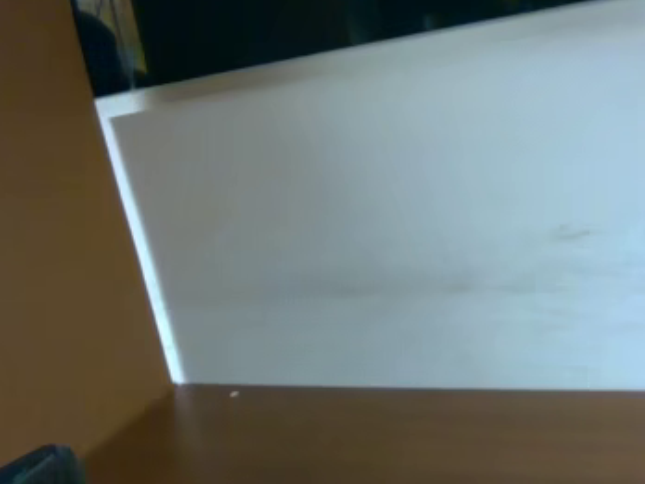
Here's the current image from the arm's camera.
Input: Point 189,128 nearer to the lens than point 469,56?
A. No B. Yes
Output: A
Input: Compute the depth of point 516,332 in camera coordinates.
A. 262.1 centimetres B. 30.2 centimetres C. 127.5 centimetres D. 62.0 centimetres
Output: D
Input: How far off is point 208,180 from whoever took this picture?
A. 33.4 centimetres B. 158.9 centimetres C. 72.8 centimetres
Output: C
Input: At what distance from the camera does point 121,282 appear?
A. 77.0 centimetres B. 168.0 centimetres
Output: A
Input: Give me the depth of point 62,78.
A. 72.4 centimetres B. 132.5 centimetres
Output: A
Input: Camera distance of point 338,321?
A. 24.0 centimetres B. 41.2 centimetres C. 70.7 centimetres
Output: C
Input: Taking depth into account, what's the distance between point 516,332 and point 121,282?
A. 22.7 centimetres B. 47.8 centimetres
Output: B
